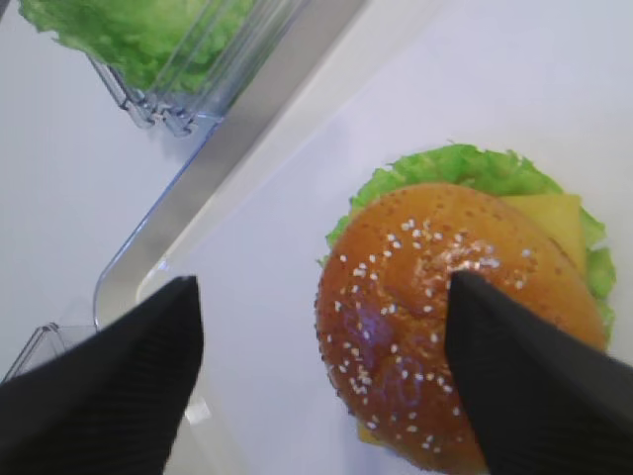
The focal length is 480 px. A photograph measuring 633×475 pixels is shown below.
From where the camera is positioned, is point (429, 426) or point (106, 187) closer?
point (429, 426)

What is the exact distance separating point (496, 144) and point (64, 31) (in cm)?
20.6

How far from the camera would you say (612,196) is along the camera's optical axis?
0.186 metres

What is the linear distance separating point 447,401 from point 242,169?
0.187 metres

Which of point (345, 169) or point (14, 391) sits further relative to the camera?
point (345, 169)

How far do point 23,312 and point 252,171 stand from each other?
272mm

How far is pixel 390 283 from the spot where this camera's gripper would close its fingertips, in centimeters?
3.9

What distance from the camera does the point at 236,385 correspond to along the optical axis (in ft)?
0.923

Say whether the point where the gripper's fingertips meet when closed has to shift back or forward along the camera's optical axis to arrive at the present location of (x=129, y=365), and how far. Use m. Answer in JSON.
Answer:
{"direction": "back", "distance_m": 0.040}

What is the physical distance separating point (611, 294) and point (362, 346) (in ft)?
0.333

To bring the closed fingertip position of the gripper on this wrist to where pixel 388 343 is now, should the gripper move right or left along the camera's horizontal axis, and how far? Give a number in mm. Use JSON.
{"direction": "right", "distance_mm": 21}

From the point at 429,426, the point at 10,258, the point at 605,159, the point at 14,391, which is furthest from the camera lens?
the point at 10,258

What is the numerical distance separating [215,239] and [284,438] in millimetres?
119

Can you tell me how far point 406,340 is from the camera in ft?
0.484

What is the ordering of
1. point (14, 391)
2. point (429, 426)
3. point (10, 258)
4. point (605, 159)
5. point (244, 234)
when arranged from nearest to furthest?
point (14, 391), point (429, 426), point (605, 159), point (244, 234), point (10, 258)

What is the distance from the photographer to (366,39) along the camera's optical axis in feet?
0.814

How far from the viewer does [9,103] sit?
45.3 cm

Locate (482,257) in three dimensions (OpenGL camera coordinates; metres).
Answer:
(0.048, -0.012, -0.141)

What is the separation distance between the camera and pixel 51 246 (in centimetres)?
39.8

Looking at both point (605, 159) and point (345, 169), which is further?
point (345, 169)

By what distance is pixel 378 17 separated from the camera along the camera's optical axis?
245 mm

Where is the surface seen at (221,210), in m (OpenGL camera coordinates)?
(-0.059, 0.003, -0.295)

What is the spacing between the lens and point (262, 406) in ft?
0.888

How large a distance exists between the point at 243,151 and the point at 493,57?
14.4 centimetres

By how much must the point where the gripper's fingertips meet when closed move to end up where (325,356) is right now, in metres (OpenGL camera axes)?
(0.002, -0.023, -0.054)

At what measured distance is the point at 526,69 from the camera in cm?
20.6

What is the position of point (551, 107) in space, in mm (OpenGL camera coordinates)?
(96, 44, -200)
